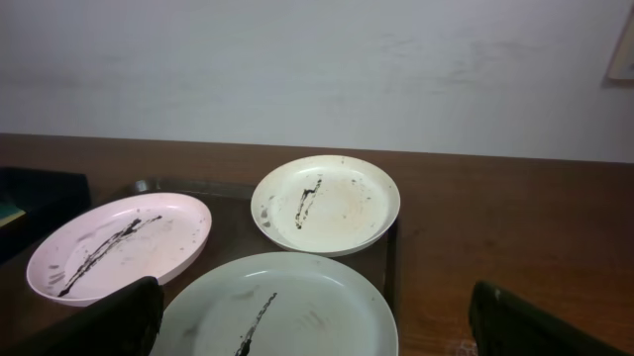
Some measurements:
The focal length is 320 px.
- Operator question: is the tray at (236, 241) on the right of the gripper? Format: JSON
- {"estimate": false}
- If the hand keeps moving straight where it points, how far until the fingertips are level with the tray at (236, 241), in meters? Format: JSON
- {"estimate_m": 0.248}
